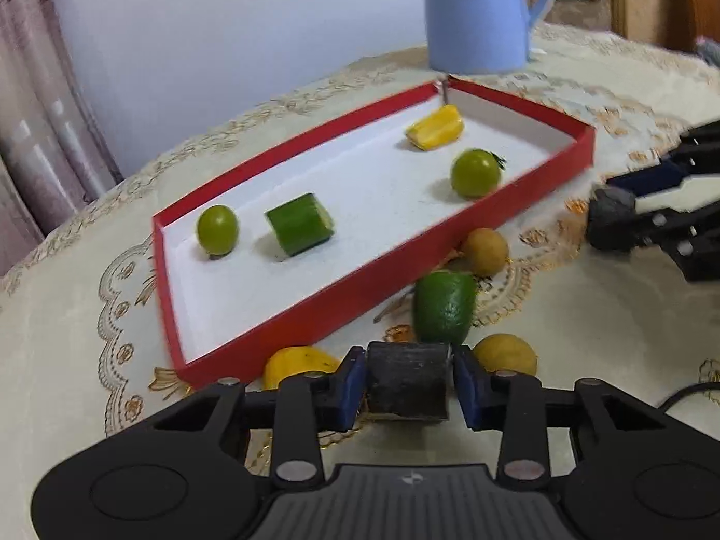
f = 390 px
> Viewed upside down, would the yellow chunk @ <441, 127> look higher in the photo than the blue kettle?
yes
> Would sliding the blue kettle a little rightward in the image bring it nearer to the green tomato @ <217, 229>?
no
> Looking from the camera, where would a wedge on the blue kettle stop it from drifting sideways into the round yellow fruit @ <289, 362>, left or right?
left
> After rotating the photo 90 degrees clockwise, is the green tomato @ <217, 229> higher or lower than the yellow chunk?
higher
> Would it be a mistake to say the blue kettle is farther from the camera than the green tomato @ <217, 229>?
no
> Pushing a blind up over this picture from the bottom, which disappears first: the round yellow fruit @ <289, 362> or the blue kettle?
the round yellow fruit
